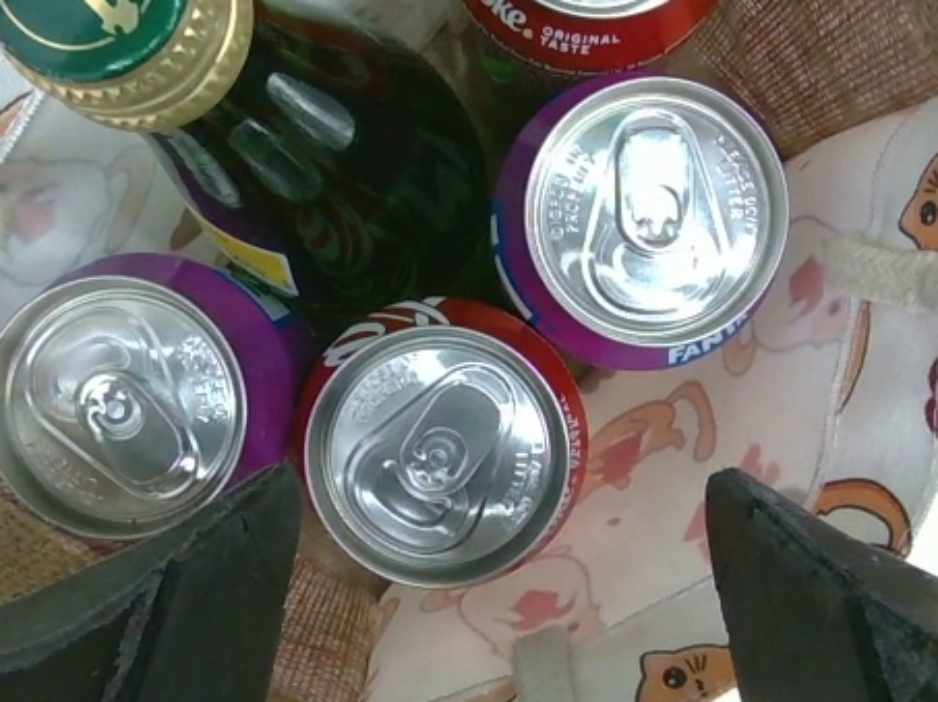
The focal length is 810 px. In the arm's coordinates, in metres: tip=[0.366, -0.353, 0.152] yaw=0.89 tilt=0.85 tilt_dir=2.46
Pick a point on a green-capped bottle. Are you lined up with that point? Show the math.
Green-capped bottle: pixel (319, 152)
Spot straight below the gripper: (505, 481)
Error right in the picture: about -0.033 m
Error up in the picture: about 0.062 m
Picture right, in the arm's axes = (cos(yaw), sin(yaw)) = (cos(0.89), sin(0.89)) = (0.629, 0.777)
Picture up, in the arm's axes = (-sin(yaw), cos(yaw)) = (-0.777, 0.629)
Move = error right * picture right + error up * picture up = -0.033 * (0.629, 0.777) + 0.062 * (-0.777, 0.629) = (-0.069, 0.013) m
New position = tip + move = (0.366, -0.353) + (-0.069, 0.013) = (0.297, -0.340) m
Distance to move = sqrt((-0.069)^2 + 0.013^2) = 0.070 m
Lined up (within 0.02 m)? 0.070 >= 0.02, so no
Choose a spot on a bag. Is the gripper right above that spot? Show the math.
Bag: pixel (936, 27)
Spot straight below the gripper: (505, 481)
Error right in the picture: about 0.081 m
Error up in the picture: about 0.085 m
Picture right, in the arm's axes = (cos(yaw), sin(yaw)) = (cos(0.89), sin(0.89)) = (0.629, 0.777)
Picture up, in the arm's axes = (-sin(yaw), cos(yaw)) = (-0.777, 0.629)
Move = error right * picture right + error up * picture up = 0.081 * (0.629, 0.777) + 0.085 * (-0.777, 0.629) = (-0.015, 0.116) m
New position = tip + move = (0.366, -0.353) + (-0.015, 0.116) = (0.351, -0.237) m
Distance to move = sqrt((-0.015)^2 + 0.116^2) = 0.117 m
Lined up (within 0.02 m)? 0.117 >= 0.02, so no
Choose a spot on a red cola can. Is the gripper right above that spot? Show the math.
Red cola can: pixel (440, 427)
Spot straight below the gripper: (505, 481)
Error right in the picture: about -0.013 m
Error up in the picture: about 0.011 m
Picture right, in the arm's axes = (cos(yaw), sin(yaw)) = (cos(0.89), sin(0.89)) = (0.629, 0.777)
Picture up, in the arm's axes = (-sin(yaw), cos(yaw)) = (-0.777, 0.629)
Move = error right * picture right + error up * picture up = -0.013 * (0.629, 0.777) + 0.011 * (-0.777, 0.629) = (-0.017, -0.003) m
New position = tip + move = (0.366, -0.353) + (-0.017, -0.003) = (0.349, -0.356) m
Distance to move = sqrt((-0.017)^2 + (-0.003)^2) = 0.017 m
Lined up (within 0.02 m)? 0.017 < 0.02, so yes
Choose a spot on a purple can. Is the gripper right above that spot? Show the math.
Purple can: pixel (642, 193)
Spot straight below the gripper: (505, 481)
Error right in the picture: about 0.028 m
Error up in the picture: about 0.057 m
Picture right, in the arm's axes = (cos(yaw), sin(yaw)) = (cos(0.89), sin(0.89)) = (0.629, 0.777)
Picture up, in the arm's axes = (-sin(yaw), cos(yaw)) = (-0.777, 0.629)
Move = error right * picture right + error up * picture up = 0.028 * (0.629, 0.777) + 0.057 * (-0.777, 0.629) = (-0.027, 0.058) m
New position = tip + move = (0.366, -0.353) + (-0.027, 0.058) = (0.339, -0.295) m
Distance to move = sqrt((-0.027)^2 + 0.058^2) = 0.064 m
Lined up (within 0.02 m)? 0.064 >= 0.02, so no
